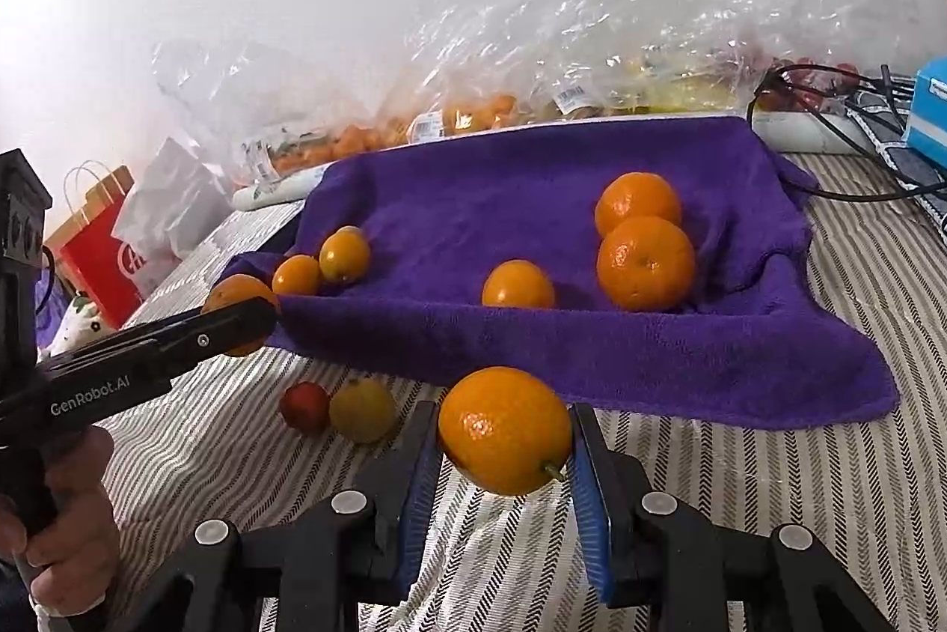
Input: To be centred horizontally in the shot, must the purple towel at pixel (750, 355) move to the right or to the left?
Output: Left.
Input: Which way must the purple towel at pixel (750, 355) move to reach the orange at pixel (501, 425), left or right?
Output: Left.
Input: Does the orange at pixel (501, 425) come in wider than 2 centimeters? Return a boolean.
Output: True
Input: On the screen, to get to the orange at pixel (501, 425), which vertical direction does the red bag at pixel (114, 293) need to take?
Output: Down.
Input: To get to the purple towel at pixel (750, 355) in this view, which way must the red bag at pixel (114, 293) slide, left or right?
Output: Right.
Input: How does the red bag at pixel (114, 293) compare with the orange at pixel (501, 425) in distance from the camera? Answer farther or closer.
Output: Farther.
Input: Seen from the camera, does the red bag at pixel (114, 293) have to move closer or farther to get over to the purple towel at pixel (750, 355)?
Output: Closer.
